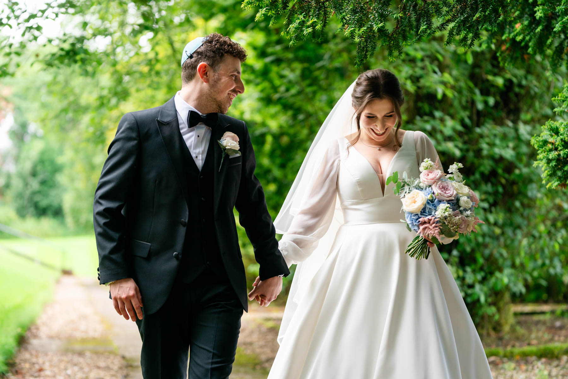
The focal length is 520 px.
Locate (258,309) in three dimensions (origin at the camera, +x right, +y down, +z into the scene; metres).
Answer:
(-0.49, 2.31, 10.10)

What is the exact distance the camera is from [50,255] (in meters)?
17.6

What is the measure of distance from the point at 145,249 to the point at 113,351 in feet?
15.2

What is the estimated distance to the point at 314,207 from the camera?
324 centimetres

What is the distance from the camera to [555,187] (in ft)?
10.3

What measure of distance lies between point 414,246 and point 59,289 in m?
13.0

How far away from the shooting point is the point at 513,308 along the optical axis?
27.2 ft

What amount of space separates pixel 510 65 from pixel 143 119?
3.33 meters

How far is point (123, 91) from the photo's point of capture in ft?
23.5

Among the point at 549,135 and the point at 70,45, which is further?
the point at 70,45

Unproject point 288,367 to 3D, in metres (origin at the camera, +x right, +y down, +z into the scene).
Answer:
(0.02, 0.98, 2.88)

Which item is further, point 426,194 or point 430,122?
point 430,122

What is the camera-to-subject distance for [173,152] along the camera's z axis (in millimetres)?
2508

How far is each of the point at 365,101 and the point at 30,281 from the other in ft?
32.6

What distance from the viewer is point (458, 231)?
2713 millimetres

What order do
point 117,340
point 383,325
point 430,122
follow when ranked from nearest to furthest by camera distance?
point 383,325 < point 430,122 < point 117,340

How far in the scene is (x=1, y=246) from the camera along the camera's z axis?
41.1ft

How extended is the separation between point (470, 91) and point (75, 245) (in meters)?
22.9

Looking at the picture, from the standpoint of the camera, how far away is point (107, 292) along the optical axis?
13.8 metres

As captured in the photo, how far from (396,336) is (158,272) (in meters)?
1.29

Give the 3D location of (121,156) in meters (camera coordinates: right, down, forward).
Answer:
(-0.75, -0.15, 2.42)

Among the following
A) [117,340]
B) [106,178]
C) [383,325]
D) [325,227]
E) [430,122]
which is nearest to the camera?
[106,178]

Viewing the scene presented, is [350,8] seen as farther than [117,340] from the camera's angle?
No
